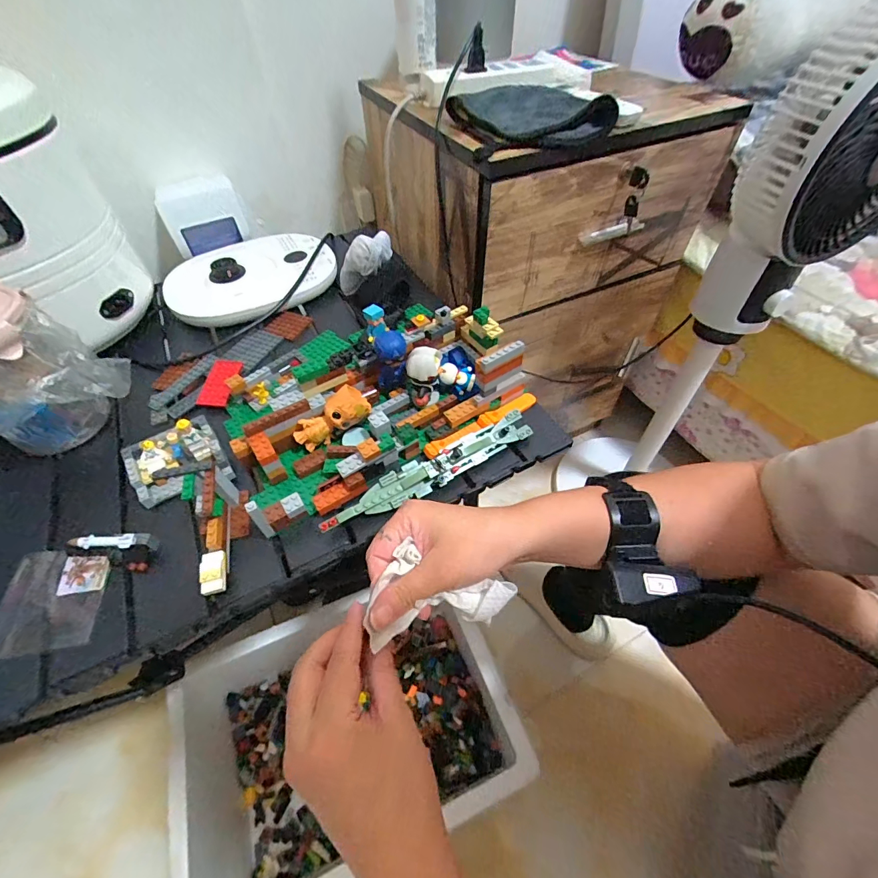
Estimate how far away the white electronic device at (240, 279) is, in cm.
59.5
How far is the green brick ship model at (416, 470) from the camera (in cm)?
39.4
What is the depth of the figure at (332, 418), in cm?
41.2
